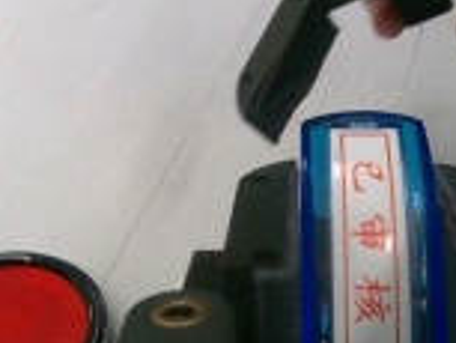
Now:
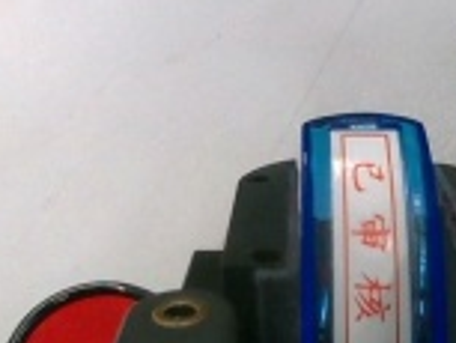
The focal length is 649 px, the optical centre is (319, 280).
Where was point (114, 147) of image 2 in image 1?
[29, 103]
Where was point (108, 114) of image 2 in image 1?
[23, 67]
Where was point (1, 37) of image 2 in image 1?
out of view
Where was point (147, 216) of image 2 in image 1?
[64, 178]
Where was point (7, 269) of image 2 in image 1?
out of view
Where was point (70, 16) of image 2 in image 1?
out of view
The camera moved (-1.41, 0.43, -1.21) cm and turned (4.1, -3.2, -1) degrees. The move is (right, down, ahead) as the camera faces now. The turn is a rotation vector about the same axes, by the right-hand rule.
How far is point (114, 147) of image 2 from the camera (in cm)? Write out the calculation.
Same point in image 1: (29, 103)
Lens distortion: small
With the camera's turn undone = (29, 103) rotated by (-4.1, 3.2, 1) degrees = (78, 151)
Parallax in x = 78 − 114 = -36 px
Pixels from centre = 78 − 319 = -241 px
Depth = (focal length × move right − pixels from centre × move ahead) ÷ parallax = (649 × (-1.41) − (-241) × (-1.21)) ÷ (-36) = (-915.09 − 291.61) ÷ (-36) = -1206.7 ÷ (-36) = 33.5 cm
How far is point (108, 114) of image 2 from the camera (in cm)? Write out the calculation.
Same point in image 1: (23, 67)
Lens distortion: small
With the camera's turn undone = (23, 67) rotated by (-4.1, 3.2, 1) degrees = (74, 117)
Parallax in x = 74 − 108 = -34 px
Pixels from centre = 74 − 319 = -245 px
Depth = (focal length × move right − pixels from centre × move ahead) ÷ parallax = (649 × (-1.41) − (-245) × (-1.21)) ÷ (-34) = (-915.09 − 296.45) ÷ (-34) = -1211.54 ÷ (-34) = 35.6 cm
